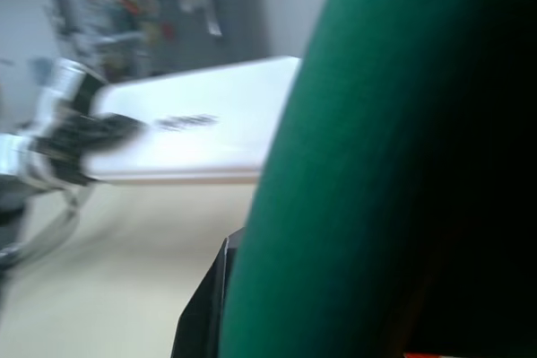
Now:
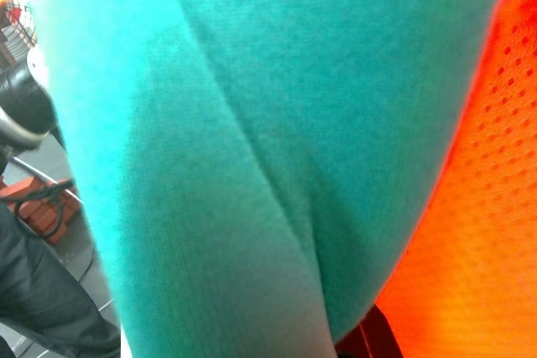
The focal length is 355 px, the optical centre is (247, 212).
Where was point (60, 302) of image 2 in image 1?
out of view
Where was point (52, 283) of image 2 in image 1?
out of view
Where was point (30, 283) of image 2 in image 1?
out of view
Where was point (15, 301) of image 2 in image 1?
out of view
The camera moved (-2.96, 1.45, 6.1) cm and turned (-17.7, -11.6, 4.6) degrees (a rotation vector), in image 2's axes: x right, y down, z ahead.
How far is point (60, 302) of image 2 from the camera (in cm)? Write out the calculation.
Match in image 1: out of view, so can't triangulate
Estimated depth ~ 76.5 cm
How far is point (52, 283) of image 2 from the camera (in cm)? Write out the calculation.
Match in image 1: out of view, so can't triangulate
Estimated depth ~ 74.8 cm
